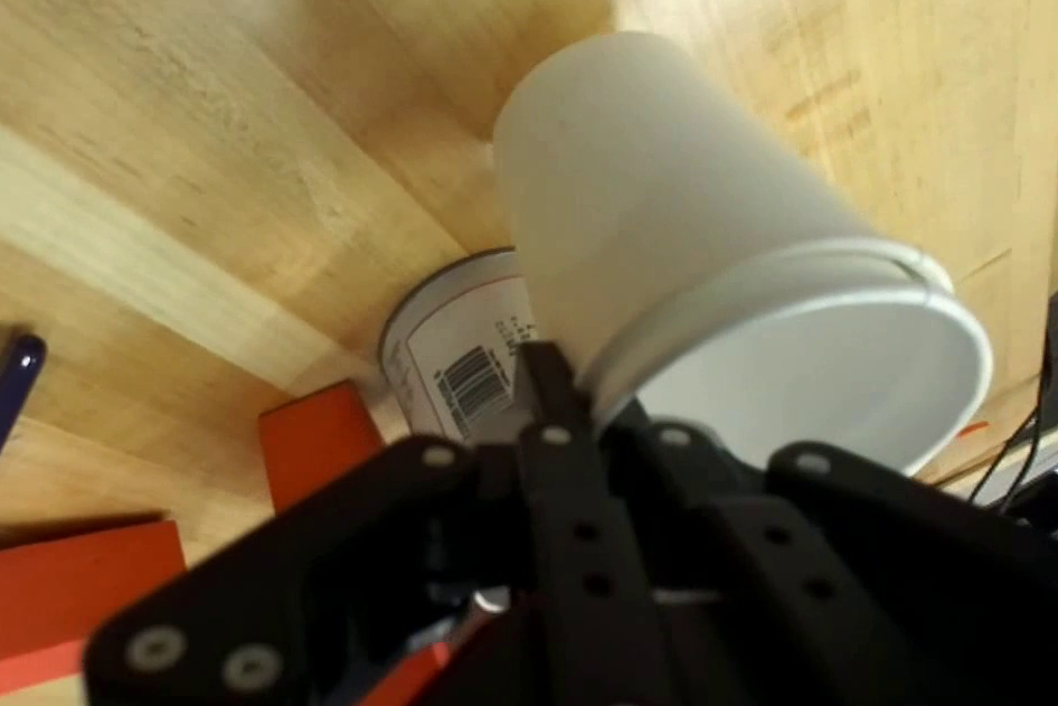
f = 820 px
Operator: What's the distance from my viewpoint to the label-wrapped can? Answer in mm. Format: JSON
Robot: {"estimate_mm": 246}
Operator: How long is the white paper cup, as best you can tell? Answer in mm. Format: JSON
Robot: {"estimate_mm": 128}
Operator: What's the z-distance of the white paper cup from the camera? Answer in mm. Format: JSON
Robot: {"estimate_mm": 161}
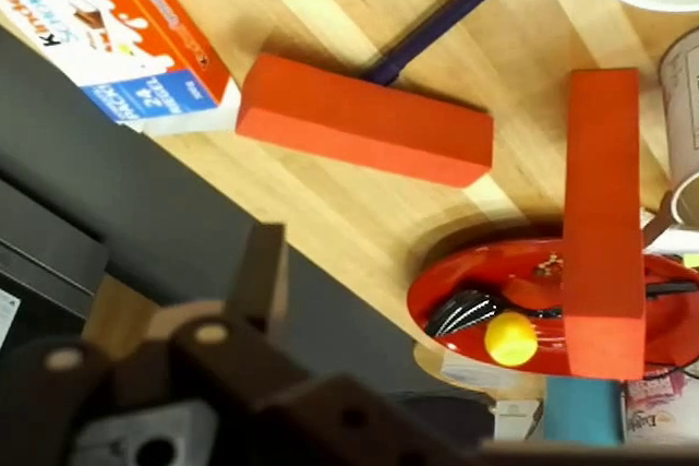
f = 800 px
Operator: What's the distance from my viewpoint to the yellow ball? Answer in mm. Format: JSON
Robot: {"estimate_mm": 683}
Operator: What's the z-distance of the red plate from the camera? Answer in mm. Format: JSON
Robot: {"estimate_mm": 652}
